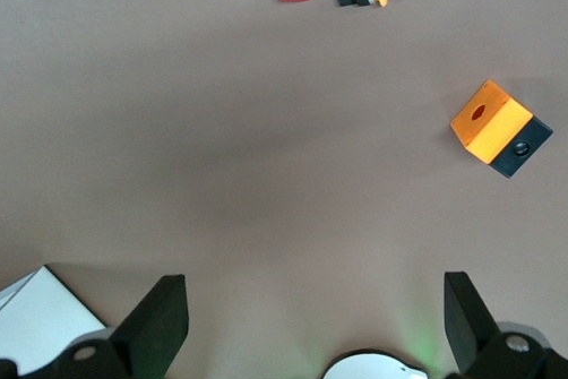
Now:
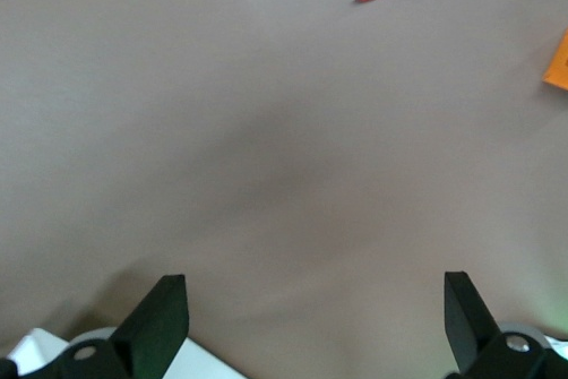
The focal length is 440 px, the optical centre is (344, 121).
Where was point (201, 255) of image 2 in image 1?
[80, 202]
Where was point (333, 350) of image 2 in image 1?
[193, 320]
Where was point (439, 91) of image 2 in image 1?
[344, 108]
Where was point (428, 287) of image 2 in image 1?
[295, 288]
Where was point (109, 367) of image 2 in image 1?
on the gripper
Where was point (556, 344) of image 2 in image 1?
[404, 370]
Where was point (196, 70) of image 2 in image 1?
[103, 24]
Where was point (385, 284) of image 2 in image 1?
[254, 274]
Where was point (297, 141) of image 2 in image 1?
[192, 120]
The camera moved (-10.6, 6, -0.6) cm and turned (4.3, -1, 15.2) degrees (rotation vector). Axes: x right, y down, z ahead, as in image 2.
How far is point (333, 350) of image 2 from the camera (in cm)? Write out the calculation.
Same point in image 1: (193, 320)
Lens distortion: small
Corrected for the turn = (193, 320) rotated by (-4.3, 1, -15.2) degrees = (259, 393)
Parallax in x = 259 - 333 = -74 px
Pixels from centre = 259 - 344 = -85 px
Depth = (focal length * move right - pixels from centre * move ahead) / parallax = (440 * (-10.6) - (-85) * (-0.6)) / (-74) = (-4664 - 51) / (-74) = -4715 / (-74) = 63.7 cm
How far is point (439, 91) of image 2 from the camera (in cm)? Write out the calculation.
Same point in image 1: (344, 108)
Lens distortion: small
Corrected for the turn = (344, 108) rotated by (-4.3, 1, -15.2) degrees = (353, 140)
Parallax in x = 353 - 439 = -86 px
Pixels from centre = 353 - 344 = 9 px
Depth = (focal length * move right - pixels from centre * move ahead) / parallax = (440 * (-10.6) - 9 * (-0.6)) / (-86) = (-4664 - (-5.4)) / (-86) = -4658.6 / (-86) = 54.2 cm
